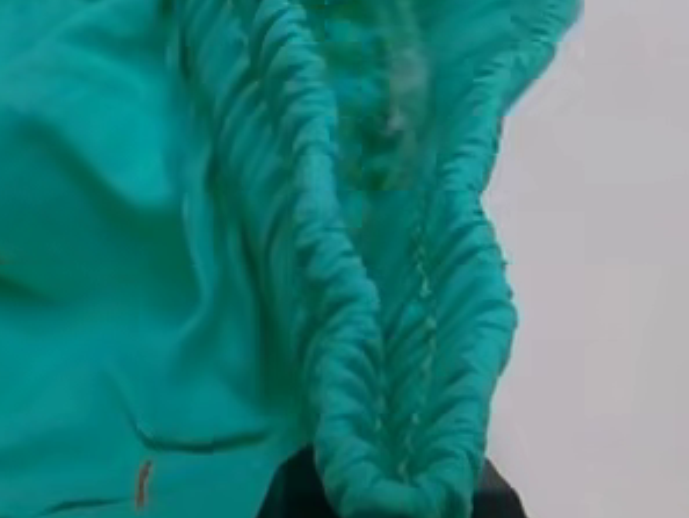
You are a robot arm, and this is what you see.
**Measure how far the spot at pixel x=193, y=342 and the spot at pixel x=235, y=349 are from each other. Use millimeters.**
7 millimeters

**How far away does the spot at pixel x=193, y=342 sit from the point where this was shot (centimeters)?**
12.3 centimeters

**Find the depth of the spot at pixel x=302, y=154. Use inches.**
3.7 inches

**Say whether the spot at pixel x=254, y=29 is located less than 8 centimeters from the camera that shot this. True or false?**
False

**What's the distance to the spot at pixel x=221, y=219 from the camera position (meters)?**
0.120 meters

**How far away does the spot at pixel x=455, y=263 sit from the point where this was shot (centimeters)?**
8.1 centimeters

